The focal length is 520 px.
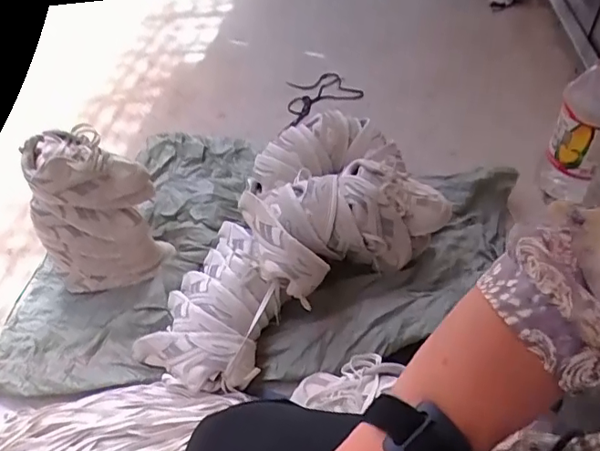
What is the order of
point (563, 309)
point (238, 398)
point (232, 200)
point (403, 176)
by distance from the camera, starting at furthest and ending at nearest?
point (232, 200) > point (403, 176) > point (238, 398) > point (563, 309)

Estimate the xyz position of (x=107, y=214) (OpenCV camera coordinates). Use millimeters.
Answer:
(-386, -23, 1040)

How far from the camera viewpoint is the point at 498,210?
1245 millimetres

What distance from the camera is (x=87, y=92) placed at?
1.895 m

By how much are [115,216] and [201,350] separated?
0.375 metres

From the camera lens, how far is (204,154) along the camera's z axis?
1374 mm

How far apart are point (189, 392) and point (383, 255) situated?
17.15 inches

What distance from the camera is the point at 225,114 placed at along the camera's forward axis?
5.255ft

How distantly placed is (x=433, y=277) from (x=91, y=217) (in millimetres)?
693

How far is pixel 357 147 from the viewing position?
3.960 feet

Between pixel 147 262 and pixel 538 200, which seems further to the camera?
pixel 538 200

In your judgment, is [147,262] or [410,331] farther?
[147,262]

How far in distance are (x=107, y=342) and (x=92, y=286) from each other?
182mm

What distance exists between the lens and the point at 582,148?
3.912 ft

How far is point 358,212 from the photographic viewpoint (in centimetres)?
95.1

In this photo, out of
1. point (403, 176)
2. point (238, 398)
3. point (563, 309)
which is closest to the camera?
point (563, 309)

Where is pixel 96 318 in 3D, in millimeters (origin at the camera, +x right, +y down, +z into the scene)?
(-412, 187, 1050)

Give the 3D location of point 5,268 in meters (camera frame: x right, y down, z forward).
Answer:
(-0.687, 0.101, 1.216)

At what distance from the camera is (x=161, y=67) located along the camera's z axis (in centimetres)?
200.9

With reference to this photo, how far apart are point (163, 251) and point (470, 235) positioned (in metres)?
0.675

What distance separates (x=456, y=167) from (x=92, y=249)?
4.875 feet

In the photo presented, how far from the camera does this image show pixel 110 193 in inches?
40.90
